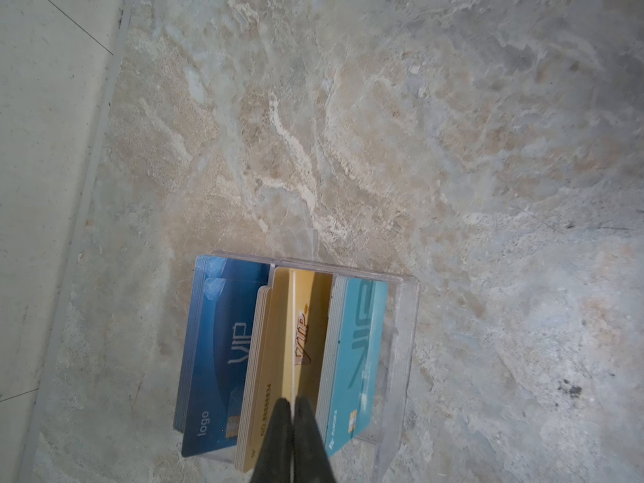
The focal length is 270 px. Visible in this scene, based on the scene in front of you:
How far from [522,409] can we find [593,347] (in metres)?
0.05

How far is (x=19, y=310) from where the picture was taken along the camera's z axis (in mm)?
217

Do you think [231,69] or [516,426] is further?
[231,69]

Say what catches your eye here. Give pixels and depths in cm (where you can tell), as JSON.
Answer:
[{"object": "gold credit card", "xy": [301, 327], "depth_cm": 14.5}, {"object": "clear tiered stand", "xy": [403, 334]}]

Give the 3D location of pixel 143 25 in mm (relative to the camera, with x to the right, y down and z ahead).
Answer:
(-165, -186, 242)

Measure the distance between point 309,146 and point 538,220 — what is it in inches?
6.02

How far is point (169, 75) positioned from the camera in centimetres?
23.2

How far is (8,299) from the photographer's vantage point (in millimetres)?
209

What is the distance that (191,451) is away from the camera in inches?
4.87

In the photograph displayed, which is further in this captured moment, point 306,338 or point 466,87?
point 466,87

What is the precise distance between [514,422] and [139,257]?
0.958 ft

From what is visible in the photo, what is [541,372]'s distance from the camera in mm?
172

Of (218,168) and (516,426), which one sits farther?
(218,168)

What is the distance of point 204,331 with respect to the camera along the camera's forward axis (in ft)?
0.42

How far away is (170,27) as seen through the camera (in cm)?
23.6

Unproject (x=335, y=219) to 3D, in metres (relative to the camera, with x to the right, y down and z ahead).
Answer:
(0.008, -0.014, 0.198)

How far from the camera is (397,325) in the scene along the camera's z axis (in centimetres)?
18.2

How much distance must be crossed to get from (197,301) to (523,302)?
0.624 ft
